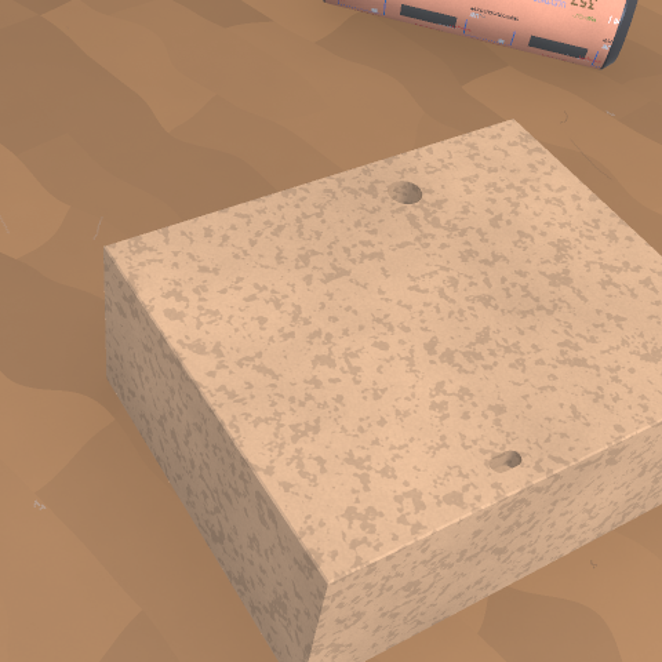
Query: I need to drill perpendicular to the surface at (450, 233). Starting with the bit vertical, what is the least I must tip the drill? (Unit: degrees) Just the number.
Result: 0
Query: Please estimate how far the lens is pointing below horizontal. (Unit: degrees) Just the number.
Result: 47
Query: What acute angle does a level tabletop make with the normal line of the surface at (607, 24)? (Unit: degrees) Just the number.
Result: 13
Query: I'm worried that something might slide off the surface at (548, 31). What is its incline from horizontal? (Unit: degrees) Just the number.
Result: 83
